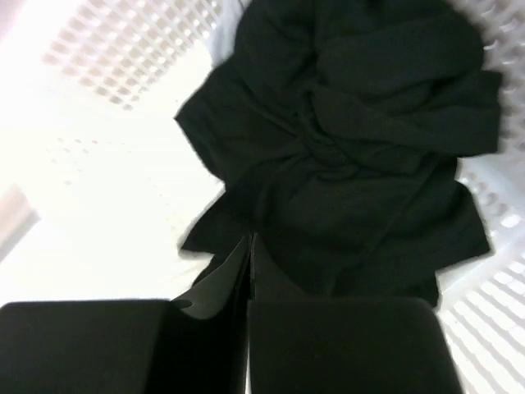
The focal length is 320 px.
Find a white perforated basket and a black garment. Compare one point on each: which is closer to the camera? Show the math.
White perforated basket: pixel (93, 147), depth ~ 24.9 cm
Black garment: pixel (343, 110), depth ~ 17.1 cm
Depths: 17.1 < 24.9
Closer: black garment
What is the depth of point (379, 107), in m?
0.164
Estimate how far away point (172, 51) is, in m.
0.276
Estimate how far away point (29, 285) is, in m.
0.343
